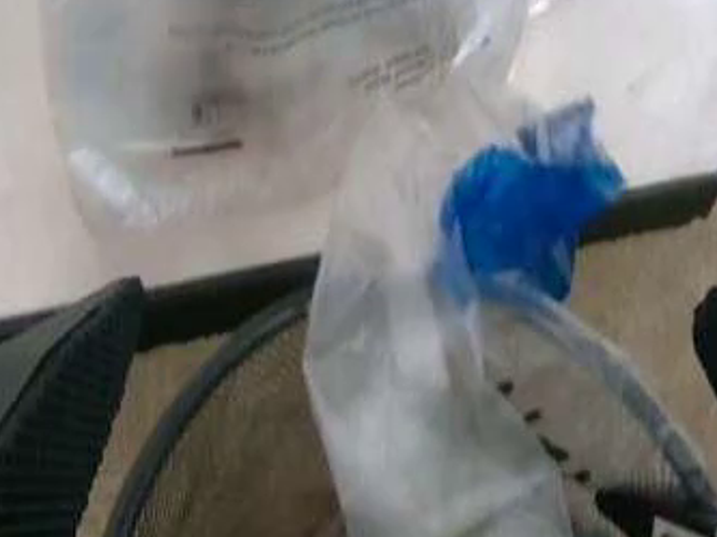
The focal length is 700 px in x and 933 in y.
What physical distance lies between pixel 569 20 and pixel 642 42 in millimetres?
91

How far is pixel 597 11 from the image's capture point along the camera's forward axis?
1.866ft

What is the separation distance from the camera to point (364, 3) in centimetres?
40.7

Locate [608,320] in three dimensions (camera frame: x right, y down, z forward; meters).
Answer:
(0.254, 0.041, 0.709)

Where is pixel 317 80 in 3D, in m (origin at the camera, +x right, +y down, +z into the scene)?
(-0.023, -0.079, 0.403)

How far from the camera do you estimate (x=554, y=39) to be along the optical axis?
57.0cm

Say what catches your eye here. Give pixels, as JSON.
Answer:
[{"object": "garbage bag", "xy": [429, 490]}]

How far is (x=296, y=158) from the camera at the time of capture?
420 mm

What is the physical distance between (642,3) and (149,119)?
16.55 inches

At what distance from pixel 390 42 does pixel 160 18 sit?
14.5cm

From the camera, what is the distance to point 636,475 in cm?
28.6

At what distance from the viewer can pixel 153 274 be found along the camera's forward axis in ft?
1.814

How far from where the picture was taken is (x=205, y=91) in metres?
0.372

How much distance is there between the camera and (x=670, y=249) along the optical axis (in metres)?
0.779
